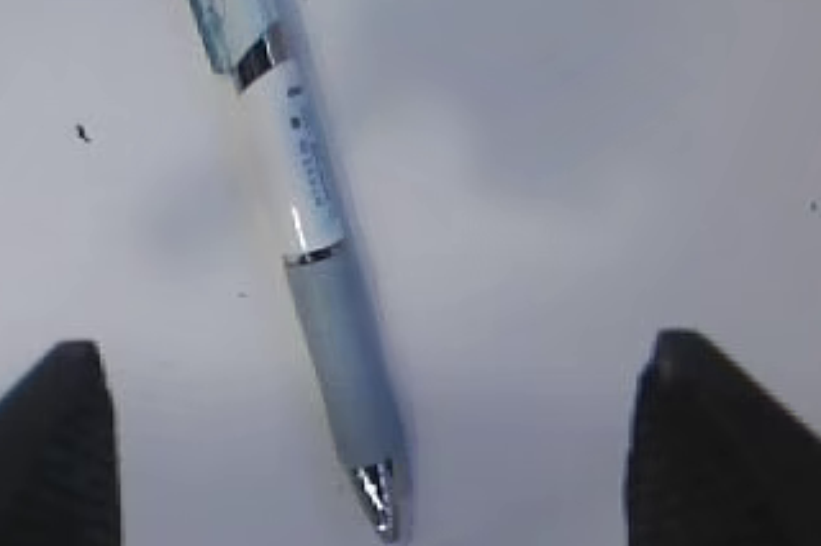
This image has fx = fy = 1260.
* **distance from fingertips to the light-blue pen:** 4 inches
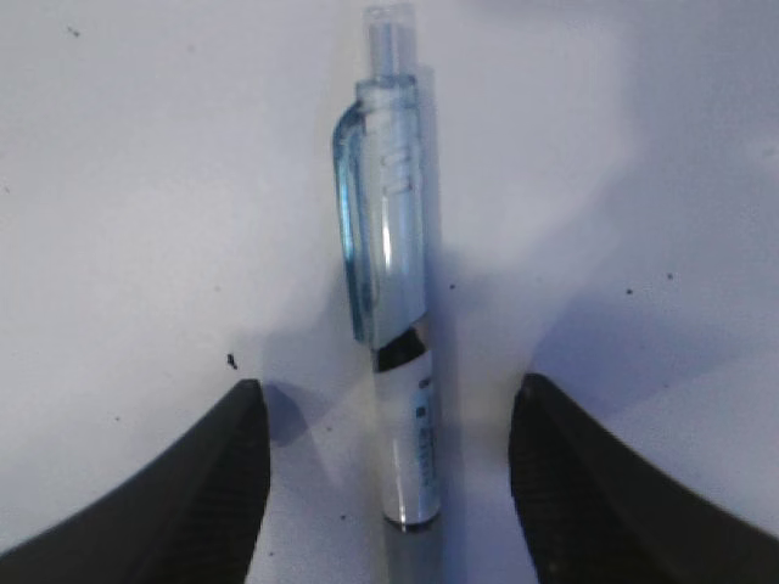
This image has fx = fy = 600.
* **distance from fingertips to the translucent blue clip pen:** 1 inch
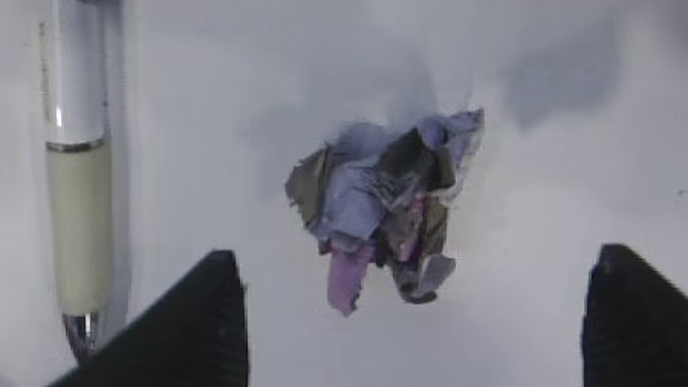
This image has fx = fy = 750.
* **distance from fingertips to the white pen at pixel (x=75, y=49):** 3 inches
